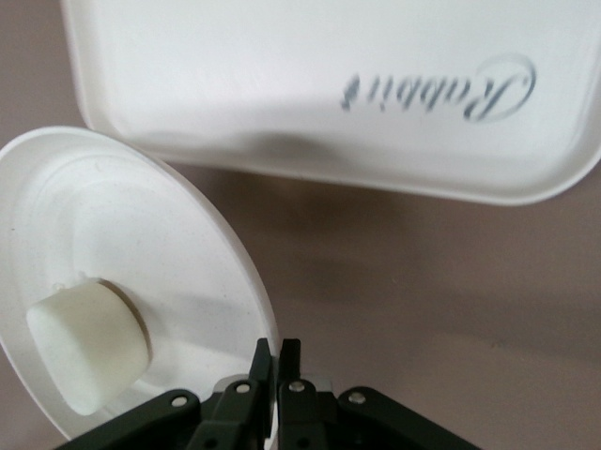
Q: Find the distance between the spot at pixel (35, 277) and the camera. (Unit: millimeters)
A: 203
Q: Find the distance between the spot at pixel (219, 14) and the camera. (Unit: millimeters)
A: 207
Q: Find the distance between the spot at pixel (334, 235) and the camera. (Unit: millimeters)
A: 221
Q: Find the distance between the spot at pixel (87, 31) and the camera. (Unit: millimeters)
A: 250
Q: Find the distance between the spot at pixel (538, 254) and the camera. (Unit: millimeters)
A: 179
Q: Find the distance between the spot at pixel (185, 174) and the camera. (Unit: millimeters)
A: 256
